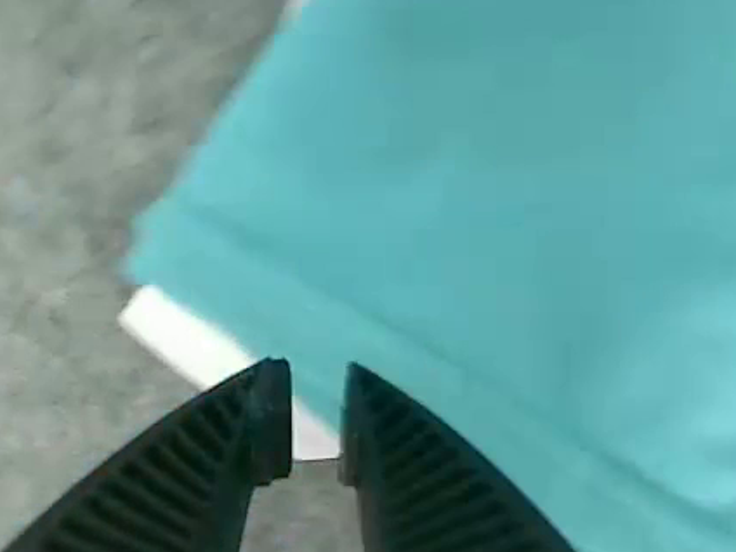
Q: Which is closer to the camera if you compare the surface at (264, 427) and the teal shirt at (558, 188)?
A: The surface at (264, 427) is closer to the camera.
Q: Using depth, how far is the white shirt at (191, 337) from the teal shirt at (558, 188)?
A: Best guess: 10 centimetres.
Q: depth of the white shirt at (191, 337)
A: Around 20 centimetres.
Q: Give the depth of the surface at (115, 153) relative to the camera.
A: The surface at (115, 153) sits about 21 centimetres away.
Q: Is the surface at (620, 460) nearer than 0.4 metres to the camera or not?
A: Yes
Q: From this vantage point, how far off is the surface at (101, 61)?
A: It's roughly 20 centimetres from the lens.
